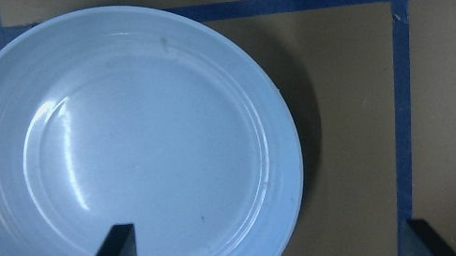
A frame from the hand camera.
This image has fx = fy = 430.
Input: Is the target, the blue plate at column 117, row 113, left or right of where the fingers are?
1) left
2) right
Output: 1
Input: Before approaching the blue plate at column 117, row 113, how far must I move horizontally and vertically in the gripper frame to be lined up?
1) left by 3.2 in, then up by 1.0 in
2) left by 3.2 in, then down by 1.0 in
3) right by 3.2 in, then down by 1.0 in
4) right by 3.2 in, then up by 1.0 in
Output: 1
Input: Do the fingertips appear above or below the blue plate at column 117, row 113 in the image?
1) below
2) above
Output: 1
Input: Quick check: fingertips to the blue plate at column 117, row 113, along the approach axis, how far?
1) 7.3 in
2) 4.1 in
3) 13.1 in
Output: 2
